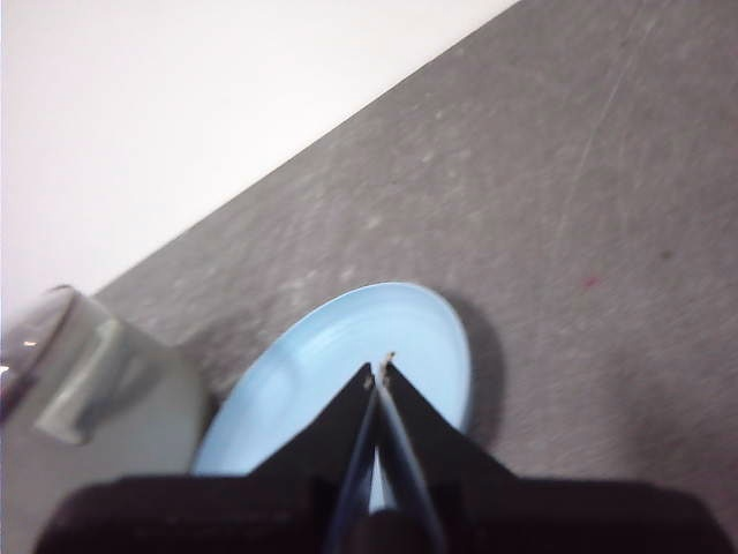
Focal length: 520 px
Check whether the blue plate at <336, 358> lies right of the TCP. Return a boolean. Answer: false
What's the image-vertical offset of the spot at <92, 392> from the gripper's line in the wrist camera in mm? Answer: down by 87 millimeters
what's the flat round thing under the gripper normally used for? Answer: serving or holding food
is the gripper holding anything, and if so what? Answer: nothing clearly visible in its grip
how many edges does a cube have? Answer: 12
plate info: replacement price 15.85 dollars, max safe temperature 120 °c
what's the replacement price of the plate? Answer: 15.85 dollars
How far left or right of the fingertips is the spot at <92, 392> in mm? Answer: left by 152 millimeters
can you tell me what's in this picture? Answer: a dark gripper reaches over a light blue plate on a grey, scuffed surface, with a pale container-like object with a handle at the left and a white area behind.
